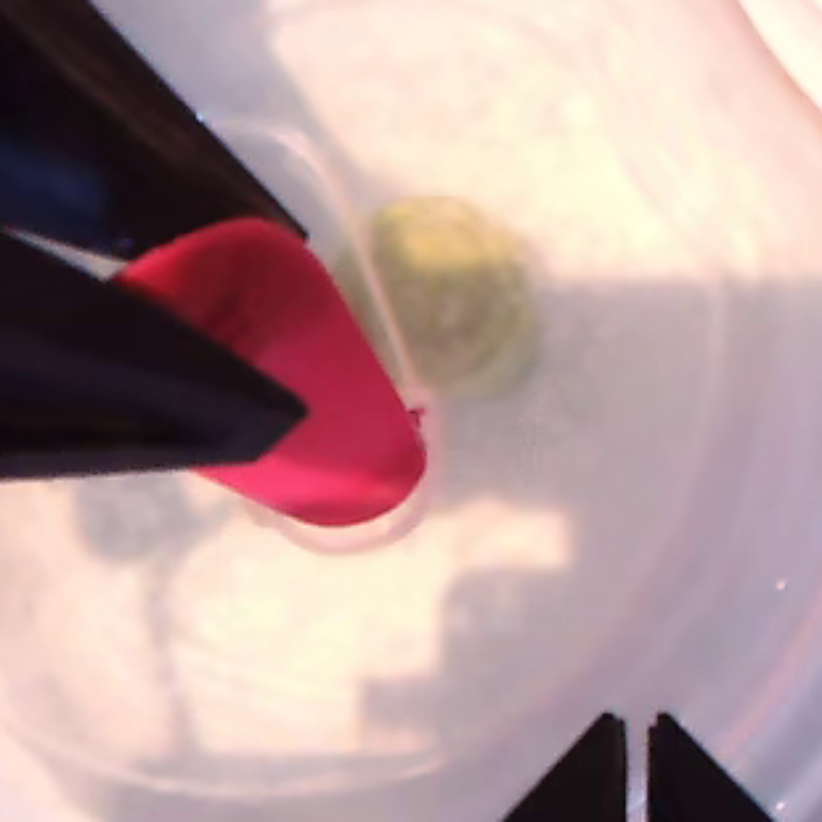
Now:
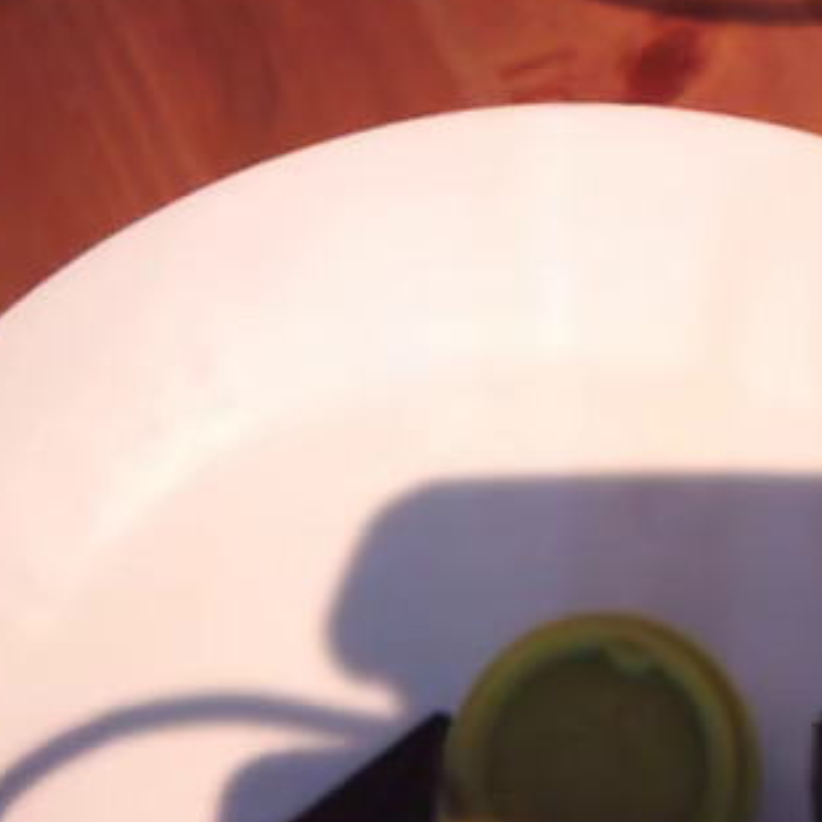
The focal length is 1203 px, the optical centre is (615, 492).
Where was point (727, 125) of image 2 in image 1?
out of view
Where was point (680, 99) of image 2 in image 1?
out of view
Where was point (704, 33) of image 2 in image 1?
out of view
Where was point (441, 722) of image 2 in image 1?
on the gripper
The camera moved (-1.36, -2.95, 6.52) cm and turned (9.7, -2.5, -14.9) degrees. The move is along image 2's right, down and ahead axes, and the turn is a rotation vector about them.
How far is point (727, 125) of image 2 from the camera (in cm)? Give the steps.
Match in image 1: out of view, so can't triangulate
Estimated depth ≈ 15.9 cm
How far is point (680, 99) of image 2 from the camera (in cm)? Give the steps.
Match in image 1: out of view, so can't triangulate
Estimated depth ≈ 18.5 cm
